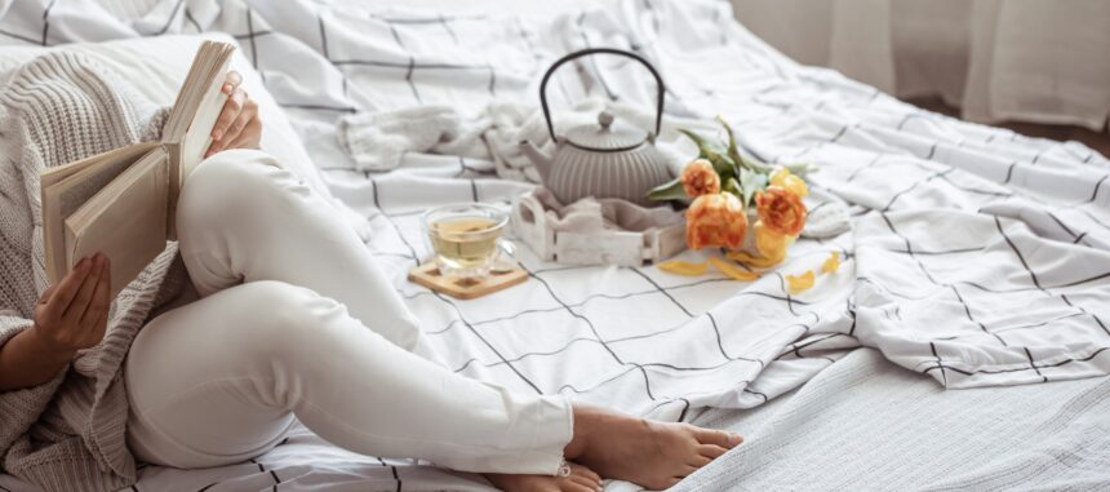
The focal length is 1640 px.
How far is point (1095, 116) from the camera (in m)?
3.16
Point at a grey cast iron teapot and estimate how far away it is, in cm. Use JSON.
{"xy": [602, 150], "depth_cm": 211.2}
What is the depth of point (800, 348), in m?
1.83
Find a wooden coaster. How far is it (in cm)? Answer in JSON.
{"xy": [466, 284], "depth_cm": 200.5}
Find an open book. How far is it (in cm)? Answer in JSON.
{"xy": [132, 184], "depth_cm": 150.4}
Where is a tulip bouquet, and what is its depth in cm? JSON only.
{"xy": [735, 205], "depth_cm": 202.3}
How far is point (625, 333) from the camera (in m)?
1.90
